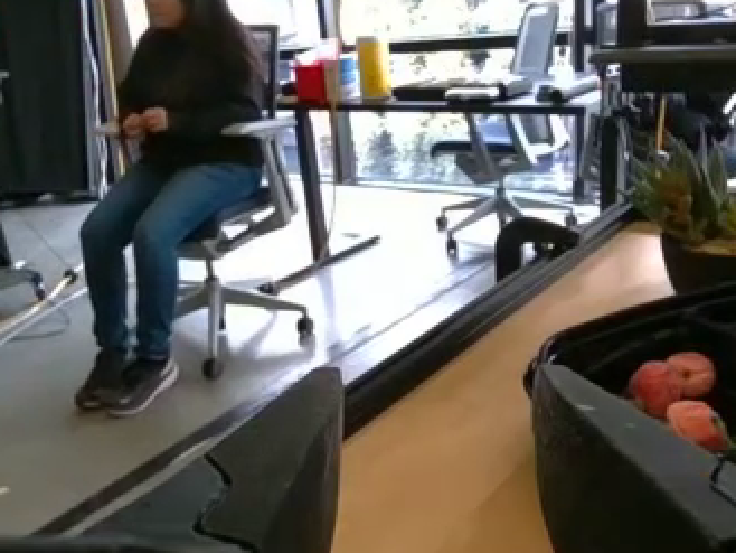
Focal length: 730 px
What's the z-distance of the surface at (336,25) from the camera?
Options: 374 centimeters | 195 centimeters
374 centimeters
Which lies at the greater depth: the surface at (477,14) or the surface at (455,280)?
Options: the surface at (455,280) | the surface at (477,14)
the surface at (477,14)
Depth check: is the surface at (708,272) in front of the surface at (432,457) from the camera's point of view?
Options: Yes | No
No
